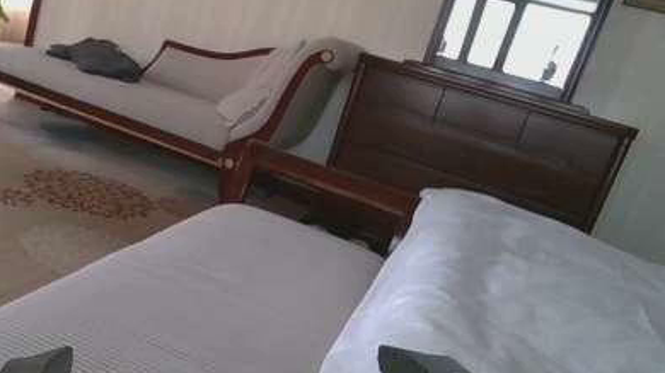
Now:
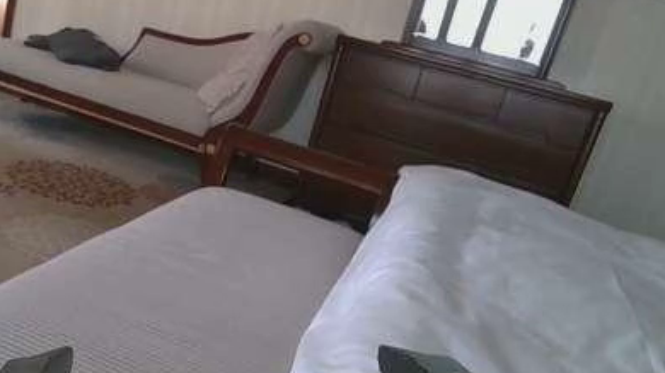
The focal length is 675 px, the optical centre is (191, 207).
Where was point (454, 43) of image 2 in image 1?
[476, 64]
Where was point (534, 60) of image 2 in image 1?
[557, 83]
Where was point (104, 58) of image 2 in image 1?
[125, 70]
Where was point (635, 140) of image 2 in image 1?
[660, 167]
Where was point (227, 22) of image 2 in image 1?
[249, 37]
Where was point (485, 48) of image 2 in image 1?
[507, 70]
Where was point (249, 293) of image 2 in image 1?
[268, 315]
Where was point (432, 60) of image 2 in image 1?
[454, 81]
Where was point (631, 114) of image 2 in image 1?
[657, 142]
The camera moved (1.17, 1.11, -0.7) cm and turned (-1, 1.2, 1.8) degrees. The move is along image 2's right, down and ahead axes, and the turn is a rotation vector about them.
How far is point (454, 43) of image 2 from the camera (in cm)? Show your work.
Match in image 1: (476, 64)
Lens distortion: small
Without the rotation = (476, 64) rotated by (1, -1.2, -1.8) degrees = (456, 44)
Parallax in x = 456 - 454 = 2 px, too small to triangulate
Estimated depth: about 328.1 cm
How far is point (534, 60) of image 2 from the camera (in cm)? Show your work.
Match in image 1: (557, 83)
Lens distortion: small
Without the rotation = (557, 83) rotated by (1, -1.2, -1.8) degrees = (536, 61)
Parallax in x = 536 - 534 = 2 px, too small to triangulate
Estimated depth: about 316.4 cm
